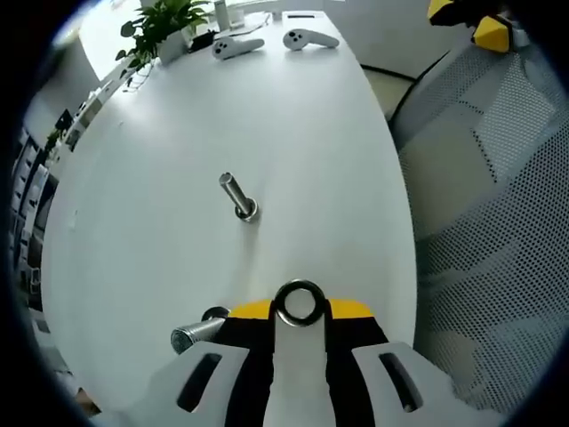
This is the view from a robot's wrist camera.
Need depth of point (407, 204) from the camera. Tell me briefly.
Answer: Its depth is about 166 mm.
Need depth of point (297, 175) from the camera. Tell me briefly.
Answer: Its depth is about 183 mm.
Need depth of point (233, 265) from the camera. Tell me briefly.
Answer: Its depth is about 154 mm.
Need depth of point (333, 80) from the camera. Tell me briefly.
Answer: Its depth is about 252 mm.
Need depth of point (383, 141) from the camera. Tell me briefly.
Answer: Its depth is about 197 mm.
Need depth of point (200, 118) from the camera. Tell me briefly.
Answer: Its depth is about 230 mm.
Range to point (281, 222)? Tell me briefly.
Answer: 166 mm or so.
